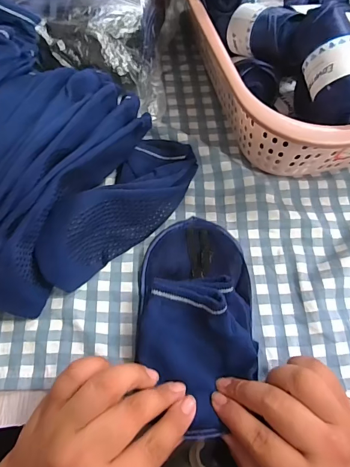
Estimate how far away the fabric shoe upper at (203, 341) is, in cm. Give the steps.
Endpoints: (196, 217), (196, 438)
True size ≈ 17.2 cm
Apparent size = 438 − 217 = 221 px
Focal length ≈ 360 px
Distance from the camera = focal length × true size / apparent size = 360 × 17.2 / 221 = 28.0 cm
